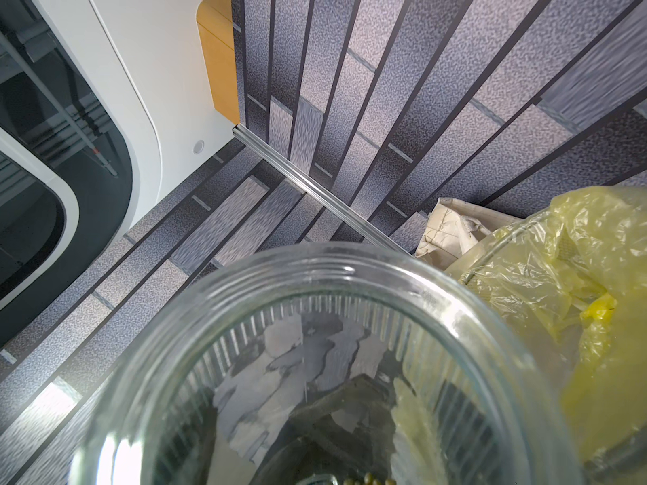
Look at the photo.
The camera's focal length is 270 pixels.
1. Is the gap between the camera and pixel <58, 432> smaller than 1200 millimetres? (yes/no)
yes
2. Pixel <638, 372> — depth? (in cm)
It's about 13.8 centimetres away.
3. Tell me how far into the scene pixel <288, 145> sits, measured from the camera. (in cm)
Depth: 89.4 centimetres.
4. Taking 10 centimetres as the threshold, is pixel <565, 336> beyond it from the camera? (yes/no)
yes
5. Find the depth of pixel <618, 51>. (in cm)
It's roughly 35.7 centimetres from the lens.
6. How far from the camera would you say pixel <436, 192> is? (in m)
Pixel <436, 192> sits about 0.686 metres away.
